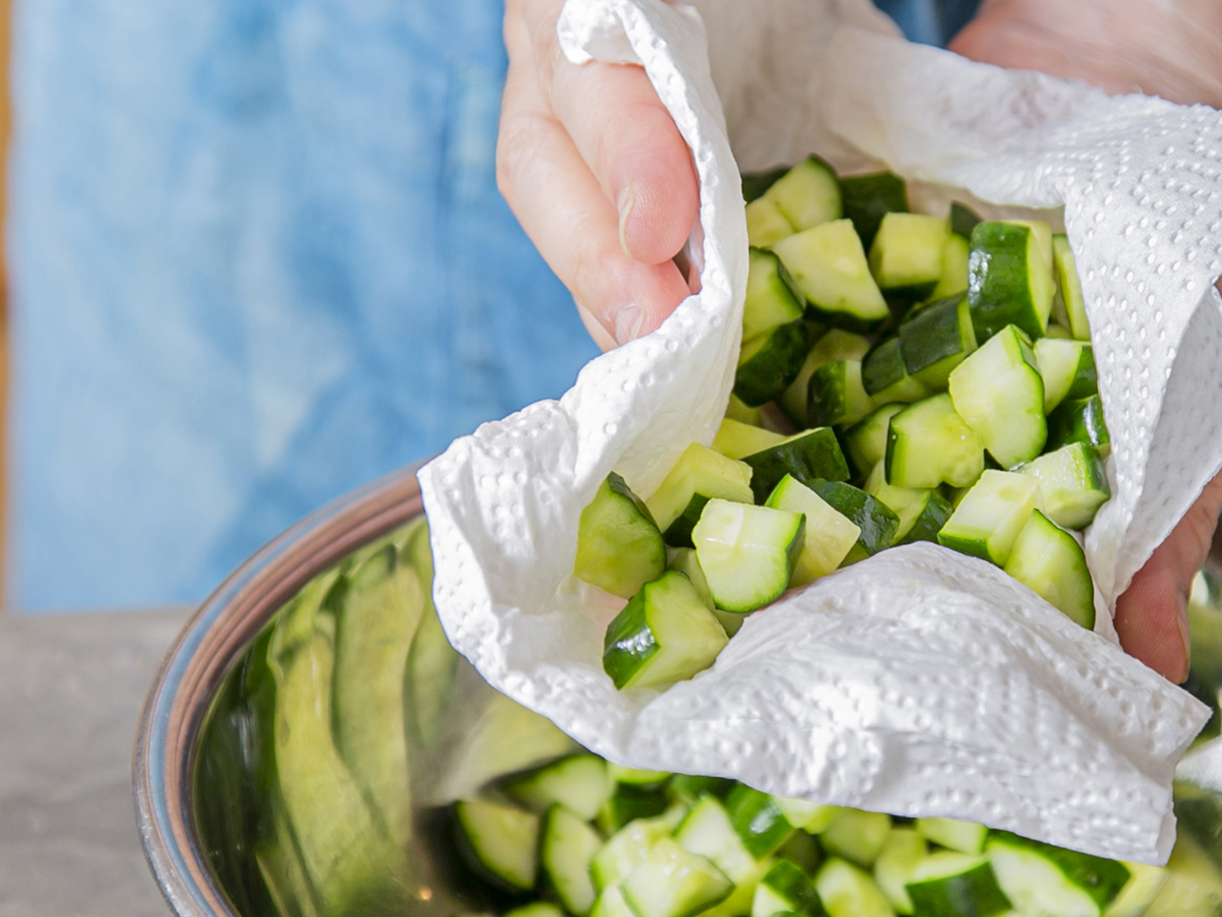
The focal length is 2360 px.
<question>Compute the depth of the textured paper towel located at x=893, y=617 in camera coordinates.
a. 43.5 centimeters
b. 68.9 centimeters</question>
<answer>a.</answer>
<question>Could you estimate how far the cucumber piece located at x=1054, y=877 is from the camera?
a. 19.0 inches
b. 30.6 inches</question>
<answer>a.</answer>
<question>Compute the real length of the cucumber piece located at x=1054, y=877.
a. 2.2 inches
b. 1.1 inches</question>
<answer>b.</answer>
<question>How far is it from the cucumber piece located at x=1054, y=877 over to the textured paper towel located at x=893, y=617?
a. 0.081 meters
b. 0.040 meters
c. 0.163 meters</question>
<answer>a.</answer>
